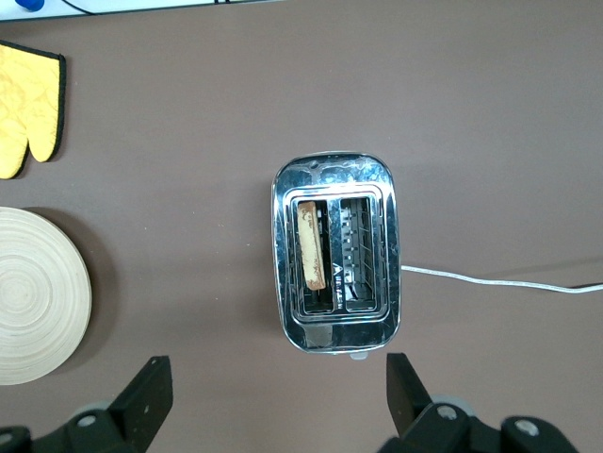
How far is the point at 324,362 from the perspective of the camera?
639 mm

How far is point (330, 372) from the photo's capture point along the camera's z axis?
2.097 feet

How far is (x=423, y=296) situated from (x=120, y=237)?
1.765ft

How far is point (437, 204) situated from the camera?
2.024ft

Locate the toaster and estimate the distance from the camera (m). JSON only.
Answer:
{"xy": [334, 331], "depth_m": 0.451}

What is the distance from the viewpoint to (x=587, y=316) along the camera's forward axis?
24.41 inches

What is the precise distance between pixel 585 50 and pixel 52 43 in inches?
35.31

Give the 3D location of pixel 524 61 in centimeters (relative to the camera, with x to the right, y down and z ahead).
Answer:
(36.6, -27.6, 60.0)

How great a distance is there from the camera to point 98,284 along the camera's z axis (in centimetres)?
64.3

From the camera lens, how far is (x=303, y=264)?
436 millimetres

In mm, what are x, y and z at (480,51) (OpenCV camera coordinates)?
(293, -293, 601)

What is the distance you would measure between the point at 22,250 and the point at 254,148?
1.426ft

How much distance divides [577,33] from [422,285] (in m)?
0.486

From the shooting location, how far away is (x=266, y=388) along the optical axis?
25.37 inches

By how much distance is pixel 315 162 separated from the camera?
1.456 ft

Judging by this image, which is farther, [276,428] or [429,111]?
[276,428]
